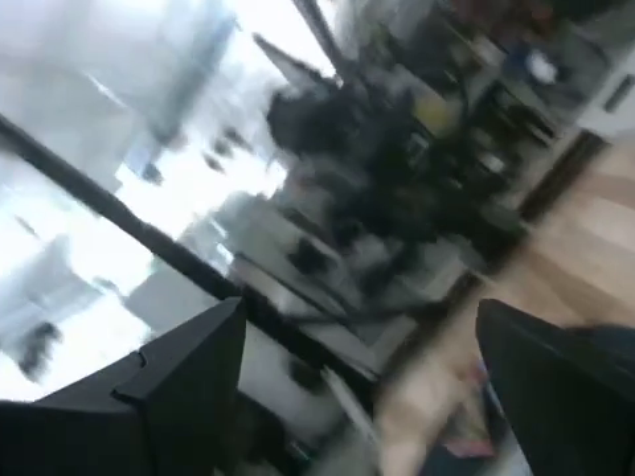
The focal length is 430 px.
Question: From the camera, how far is point 564,28? (in meters) No need to be exact. Leave out the unit.
Answer: 3.2

Question: Point 564,28 to point 592,179, how far? (in meters) No need to be exact. Leave out the unit.
Answer: 3.3

Question: If I'm looking through this camera, how far away is point 340,369? (in meters) No need to be exact. Leave out the unit.
Answer: 0.8

